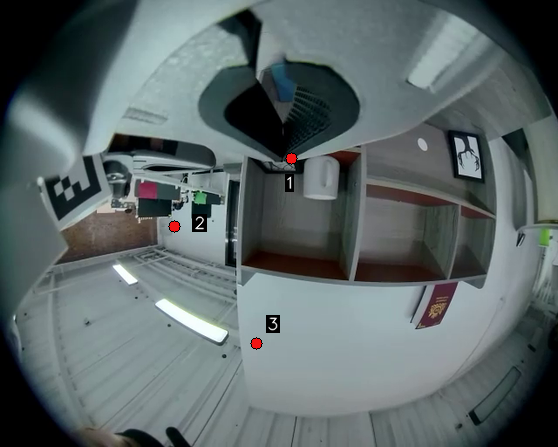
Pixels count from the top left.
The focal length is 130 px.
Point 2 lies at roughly 374 centimetres from the camera.
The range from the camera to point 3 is 46 centimetres.
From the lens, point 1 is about 10 centimetres away.
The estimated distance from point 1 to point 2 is 509 centimetres.
